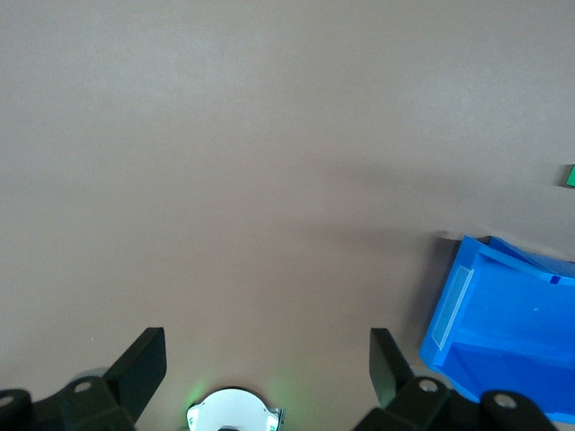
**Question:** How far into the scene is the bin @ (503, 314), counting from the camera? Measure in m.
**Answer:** 0.640 m.

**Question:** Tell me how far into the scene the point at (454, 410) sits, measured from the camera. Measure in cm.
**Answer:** 10.0 cm.

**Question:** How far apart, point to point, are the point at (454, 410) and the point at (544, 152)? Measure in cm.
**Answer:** 60.7 cm.

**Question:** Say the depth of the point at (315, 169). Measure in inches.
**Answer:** 22.0 in.

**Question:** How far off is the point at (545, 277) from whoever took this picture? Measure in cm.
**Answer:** 47.3 cm.

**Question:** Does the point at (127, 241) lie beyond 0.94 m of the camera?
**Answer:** No.

